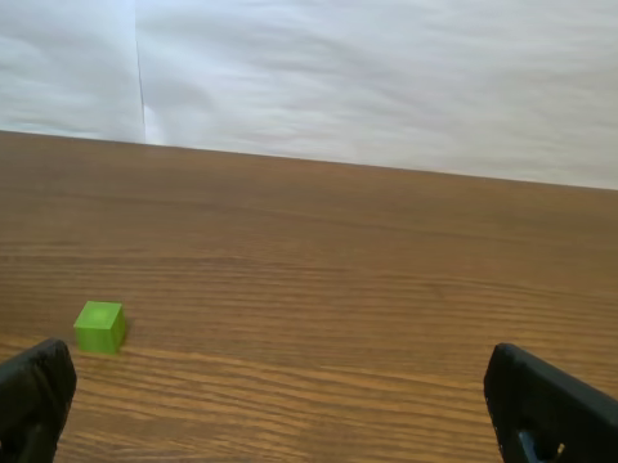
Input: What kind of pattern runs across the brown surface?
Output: Wood grain streaks
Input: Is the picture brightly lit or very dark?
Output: Fairly bright, with soft light
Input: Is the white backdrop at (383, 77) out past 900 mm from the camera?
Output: no
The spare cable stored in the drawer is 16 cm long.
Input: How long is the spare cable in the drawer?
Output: The spare cable is 16 cm long.
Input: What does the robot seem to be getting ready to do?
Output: Possibly pick up a small cube
